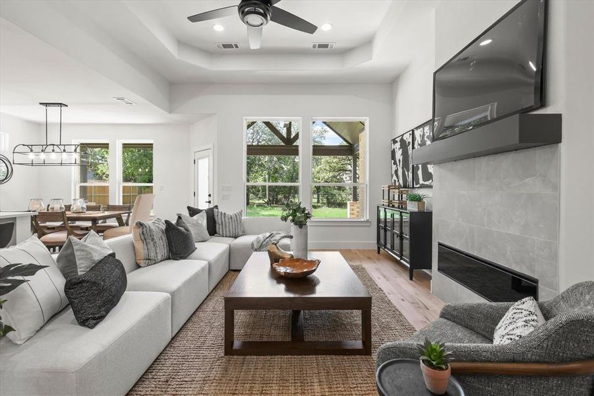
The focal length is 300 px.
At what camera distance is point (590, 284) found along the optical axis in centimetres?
125

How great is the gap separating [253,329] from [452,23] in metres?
3.40

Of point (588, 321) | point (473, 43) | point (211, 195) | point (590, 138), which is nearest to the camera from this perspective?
point (588, 321)

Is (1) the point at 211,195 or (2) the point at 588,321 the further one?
(1) the point at 211,195

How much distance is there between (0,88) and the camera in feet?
14.4

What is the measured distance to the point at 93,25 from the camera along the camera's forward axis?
3.73 metres

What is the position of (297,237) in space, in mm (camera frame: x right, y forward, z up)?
(0, 2914, -382)

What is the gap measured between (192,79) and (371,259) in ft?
14.8

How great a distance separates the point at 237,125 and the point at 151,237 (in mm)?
3411

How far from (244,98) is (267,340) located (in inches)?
183

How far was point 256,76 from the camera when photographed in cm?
536

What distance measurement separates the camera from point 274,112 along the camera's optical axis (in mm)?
5785

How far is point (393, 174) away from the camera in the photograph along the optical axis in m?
5.50

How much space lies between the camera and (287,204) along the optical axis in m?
3.04

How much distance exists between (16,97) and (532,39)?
21.8ft

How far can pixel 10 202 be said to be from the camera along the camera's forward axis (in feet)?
20.3

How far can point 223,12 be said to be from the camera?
2.91 m

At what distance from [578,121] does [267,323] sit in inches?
97.7

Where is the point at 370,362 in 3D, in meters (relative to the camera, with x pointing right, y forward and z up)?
(0.48, 2.00, -1.08)

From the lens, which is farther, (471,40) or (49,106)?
(49,106)

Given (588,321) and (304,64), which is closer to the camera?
(588,321)

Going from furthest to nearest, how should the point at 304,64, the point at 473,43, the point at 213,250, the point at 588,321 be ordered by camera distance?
the point at 304,64 > the point at 213,250 > the point at 473,43 > the point at 588,321

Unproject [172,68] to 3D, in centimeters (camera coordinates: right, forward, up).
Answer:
(-210, 512, 217)
